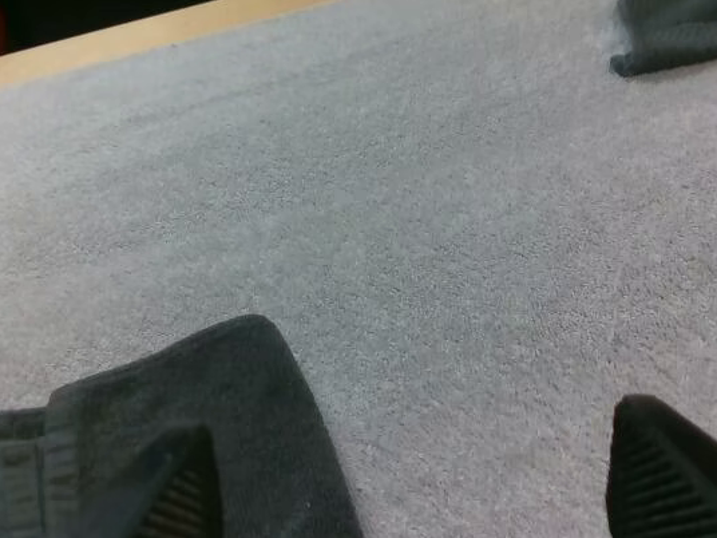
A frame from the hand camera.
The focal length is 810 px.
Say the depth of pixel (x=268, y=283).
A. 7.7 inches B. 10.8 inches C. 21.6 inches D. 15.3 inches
D

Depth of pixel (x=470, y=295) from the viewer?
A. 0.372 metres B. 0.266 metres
A

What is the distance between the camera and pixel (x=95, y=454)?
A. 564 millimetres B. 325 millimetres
B

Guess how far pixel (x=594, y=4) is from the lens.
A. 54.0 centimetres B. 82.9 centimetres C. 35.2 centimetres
A

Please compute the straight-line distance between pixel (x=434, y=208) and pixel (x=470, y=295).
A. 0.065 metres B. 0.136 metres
A

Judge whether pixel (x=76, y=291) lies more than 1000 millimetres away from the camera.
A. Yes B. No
B

